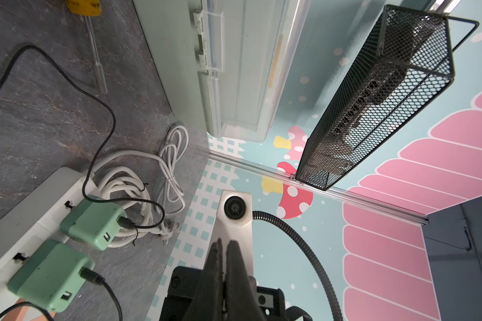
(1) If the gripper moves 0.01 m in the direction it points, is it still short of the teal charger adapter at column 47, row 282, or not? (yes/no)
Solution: Yes
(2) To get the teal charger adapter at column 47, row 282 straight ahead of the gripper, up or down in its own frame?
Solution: Down
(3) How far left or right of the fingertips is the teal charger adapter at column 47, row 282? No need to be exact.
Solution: Left 0.15 m
